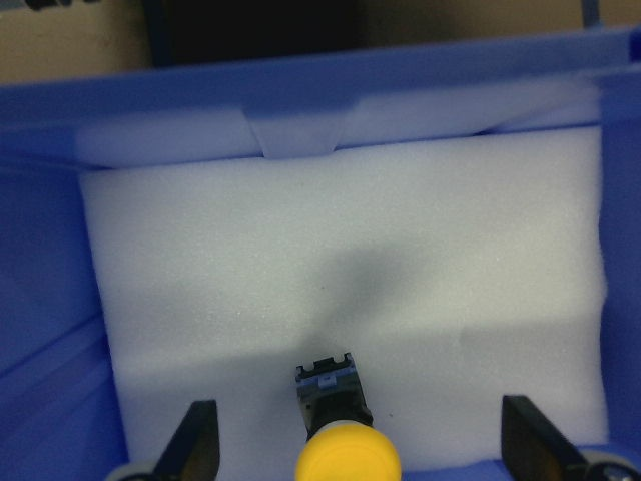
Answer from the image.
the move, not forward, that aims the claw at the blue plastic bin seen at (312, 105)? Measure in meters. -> 0.014 m to the left, 0.097 m up.
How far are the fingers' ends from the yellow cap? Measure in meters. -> 0.017 m.
